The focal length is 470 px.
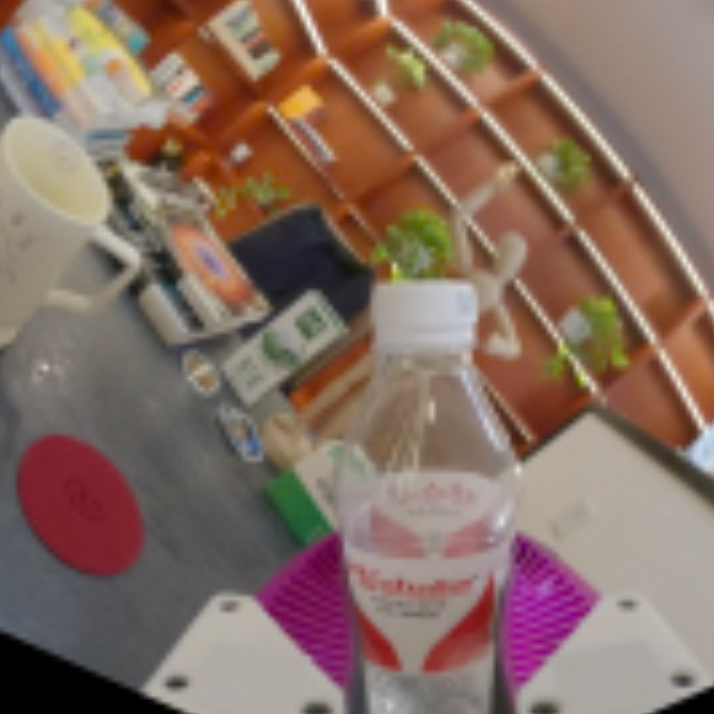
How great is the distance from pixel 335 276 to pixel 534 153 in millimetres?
1750

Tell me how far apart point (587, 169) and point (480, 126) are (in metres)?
0.61

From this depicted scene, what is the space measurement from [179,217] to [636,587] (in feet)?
2.78

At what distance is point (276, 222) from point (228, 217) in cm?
146.8

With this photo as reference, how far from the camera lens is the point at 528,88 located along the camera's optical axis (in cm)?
213.2

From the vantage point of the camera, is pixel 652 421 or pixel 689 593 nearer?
pixel 689 593

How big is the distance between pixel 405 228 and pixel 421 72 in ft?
2.82

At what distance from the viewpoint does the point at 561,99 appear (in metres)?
2.03

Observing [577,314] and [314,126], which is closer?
[577,314]

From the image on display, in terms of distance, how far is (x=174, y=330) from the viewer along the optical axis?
42.1 centimetres

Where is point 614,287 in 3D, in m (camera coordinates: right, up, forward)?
(1.343, 0.366, 2.187)

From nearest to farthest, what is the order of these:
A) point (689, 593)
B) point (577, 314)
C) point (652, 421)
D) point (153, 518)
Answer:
point (153, 518), point (689, 593), point (577, 314), point (652, 421)

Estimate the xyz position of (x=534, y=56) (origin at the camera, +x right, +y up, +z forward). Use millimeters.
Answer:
(894, 1614, 2001)

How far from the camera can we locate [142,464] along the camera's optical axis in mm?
298

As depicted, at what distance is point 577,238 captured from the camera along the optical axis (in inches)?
87.29

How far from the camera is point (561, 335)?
2.18 m

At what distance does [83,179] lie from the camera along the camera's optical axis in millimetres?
237

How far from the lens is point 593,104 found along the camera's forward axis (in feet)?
6.56

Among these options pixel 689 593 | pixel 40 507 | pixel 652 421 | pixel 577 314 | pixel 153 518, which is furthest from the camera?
pixel 652 421

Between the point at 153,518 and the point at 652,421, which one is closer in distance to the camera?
the point at 153,518

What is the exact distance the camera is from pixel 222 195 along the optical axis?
239.1 centimetres

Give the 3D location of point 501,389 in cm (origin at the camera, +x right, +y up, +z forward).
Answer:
(75.5, -17.2, 238.3)

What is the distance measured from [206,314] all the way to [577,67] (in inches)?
97.10
